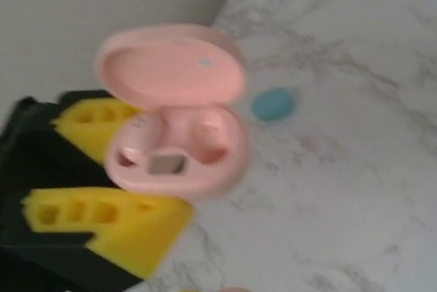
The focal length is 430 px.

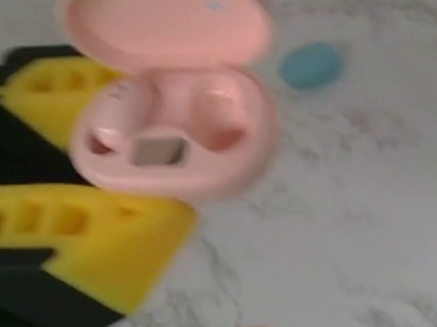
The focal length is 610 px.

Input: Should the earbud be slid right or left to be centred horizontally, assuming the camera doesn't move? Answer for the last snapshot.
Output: right
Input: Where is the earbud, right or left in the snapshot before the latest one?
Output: left
